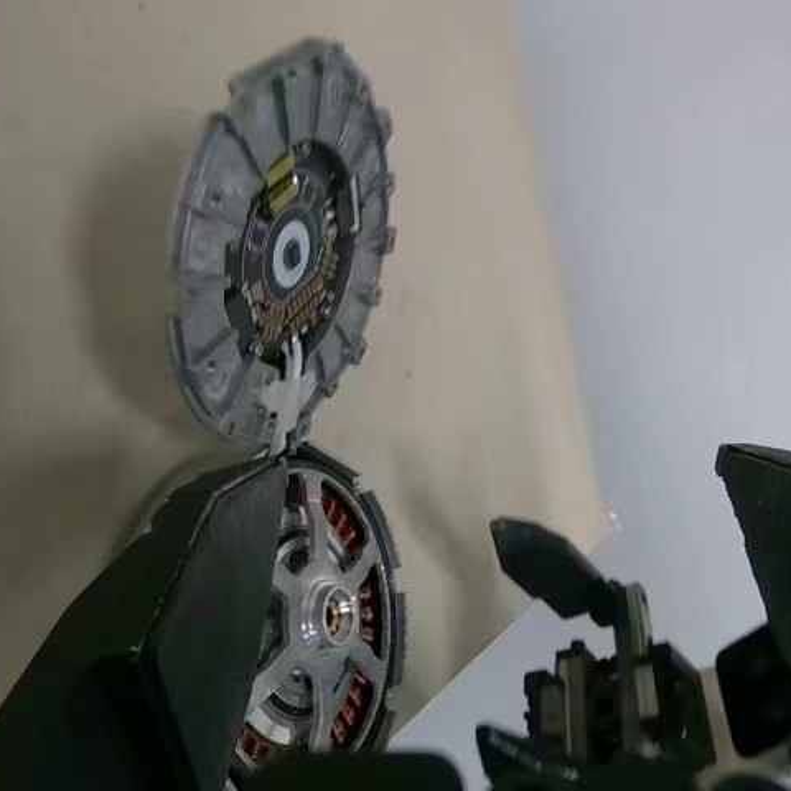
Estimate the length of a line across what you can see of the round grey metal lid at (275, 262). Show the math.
Physical size ≈ 8.3 cm
Edges: (230, 439), (332, 43)
Apparent size = √((332 − 230)² + (439 − 43)²) = 409 px
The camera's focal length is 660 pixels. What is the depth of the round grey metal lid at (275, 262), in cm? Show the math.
Distance from the camera = focal length × physical size ÷ apparent size = 660 × 8.3 ÷ 409 = 13.4 cm
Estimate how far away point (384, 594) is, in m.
0.202
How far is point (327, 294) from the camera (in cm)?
17.2
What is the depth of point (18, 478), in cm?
12.6
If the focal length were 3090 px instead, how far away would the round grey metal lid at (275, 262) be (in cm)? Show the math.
Distance from the camera = focal length × physical size ÷ apparent size = 3090 × 8.3 ÷ 409 = 62.7 cm
